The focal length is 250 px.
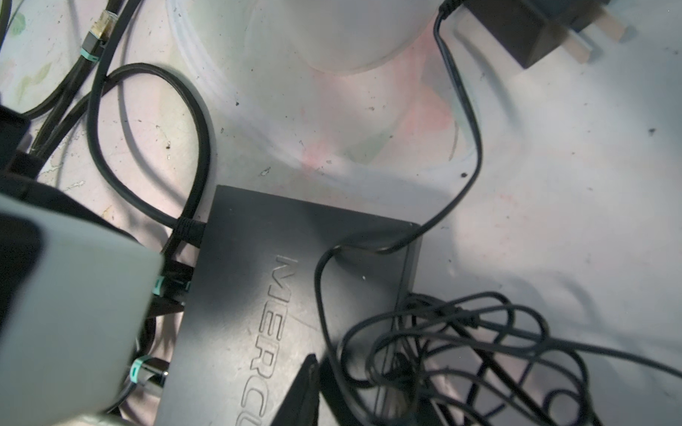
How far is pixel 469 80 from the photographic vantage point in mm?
122

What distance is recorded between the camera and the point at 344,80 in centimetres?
14.7

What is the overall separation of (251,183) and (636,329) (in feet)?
0.617

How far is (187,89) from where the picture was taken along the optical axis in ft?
0.627

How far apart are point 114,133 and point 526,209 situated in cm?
29.7

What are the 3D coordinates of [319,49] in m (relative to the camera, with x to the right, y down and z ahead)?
(-0.011, -0.082, 0.138)

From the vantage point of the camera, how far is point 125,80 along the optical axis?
0.744 feet

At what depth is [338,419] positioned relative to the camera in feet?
0.277

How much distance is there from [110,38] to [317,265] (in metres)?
0.279

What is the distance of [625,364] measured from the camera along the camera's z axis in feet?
0.281

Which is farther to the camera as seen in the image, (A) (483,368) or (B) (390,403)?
(A) (483,368)

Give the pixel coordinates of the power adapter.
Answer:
(524, 28)

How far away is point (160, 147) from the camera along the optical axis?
19.6cm

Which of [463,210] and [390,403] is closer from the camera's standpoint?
[390,403]

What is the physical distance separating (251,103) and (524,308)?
0.182 metres

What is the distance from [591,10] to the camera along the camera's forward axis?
100 millimetres

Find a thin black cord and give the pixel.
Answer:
(480, 144)

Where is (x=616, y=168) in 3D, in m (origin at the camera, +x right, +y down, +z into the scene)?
(0.110, -0.017, 0.097)
